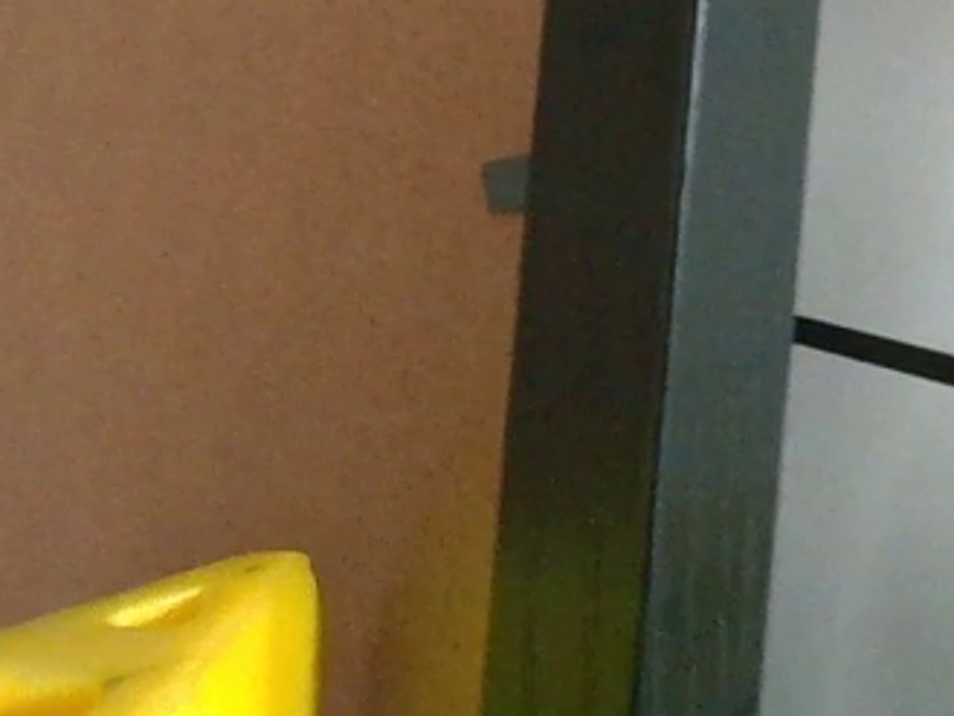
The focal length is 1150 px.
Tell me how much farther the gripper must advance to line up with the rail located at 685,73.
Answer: Approximately 0.2 inches.
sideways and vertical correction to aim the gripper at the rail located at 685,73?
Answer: Right: 0.0 inches, up: 1.8 inches.
